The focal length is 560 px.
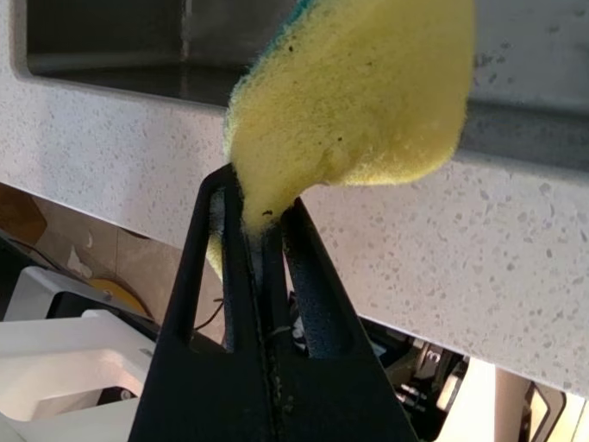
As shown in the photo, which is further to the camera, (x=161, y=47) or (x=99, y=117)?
(x=161, y=47)

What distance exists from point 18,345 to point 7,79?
0.242 m

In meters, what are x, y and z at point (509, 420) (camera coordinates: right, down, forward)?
(0.340, 0.323, 0.977)

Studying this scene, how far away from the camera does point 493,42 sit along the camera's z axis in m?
0.461

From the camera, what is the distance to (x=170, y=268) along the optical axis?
1.557 metres

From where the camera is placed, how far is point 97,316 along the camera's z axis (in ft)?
1.507

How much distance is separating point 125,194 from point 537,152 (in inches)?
10.53

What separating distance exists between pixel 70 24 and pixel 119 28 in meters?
0.058

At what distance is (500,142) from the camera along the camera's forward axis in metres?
0.335

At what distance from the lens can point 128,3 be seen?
54.1cm

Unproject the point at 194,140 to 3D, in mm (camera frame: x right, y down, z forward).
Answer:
(-67, -54, 366)

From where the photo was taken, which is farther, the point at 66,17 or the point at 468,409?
the point at 468,409

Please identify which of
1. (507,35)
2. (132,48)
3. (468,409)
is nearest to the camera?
(507,35)

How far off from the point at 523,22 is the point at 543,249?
24.0cm

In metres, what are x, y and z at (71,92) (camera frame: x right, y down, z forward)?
(-0.176, -0.102, 0.414)

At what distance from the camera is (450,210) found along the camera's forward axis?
29.9 cm

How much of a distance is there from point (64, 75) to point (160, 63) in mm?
154

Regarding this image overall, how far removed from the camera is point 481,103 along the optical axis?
465 mm

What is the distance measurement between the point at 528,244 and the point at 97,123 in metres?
0.298

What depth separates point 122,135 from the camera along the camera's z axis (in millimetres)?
395

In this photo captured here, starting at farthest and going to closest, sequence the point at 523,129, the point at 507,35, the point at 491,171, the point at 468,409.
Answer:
the point at 468,409 > the point at 507,35 > the point at 523,129 > the point at 491,171

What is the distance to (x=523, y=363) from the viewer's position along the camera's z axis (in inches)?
11.66

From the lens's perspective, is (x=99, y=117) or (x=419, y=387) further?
(x=419, y=387)
